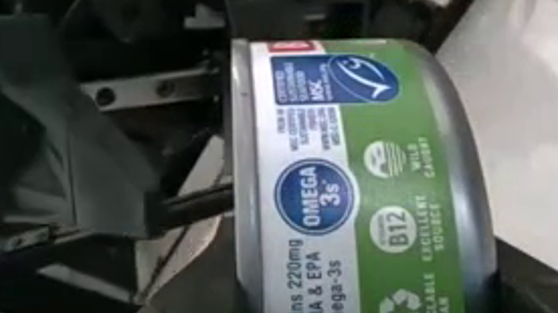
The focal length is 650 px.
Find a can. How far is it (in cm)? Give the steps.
Pixel: (354, 267)
Opposite edges: (240, 272), (493, 267)
Apparent span = sqrt((493 - 240)^2 + (272 - 267)^2) = 253 px
True span ≈ 3.3 cm
Depth = focal length * true span / apparent span = 650 * 3.3 / 253 = 8.5 cm
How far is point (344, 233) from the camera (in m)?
0.082
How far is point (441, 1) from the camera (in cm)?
53.1
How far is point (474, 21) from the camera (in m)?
0.518
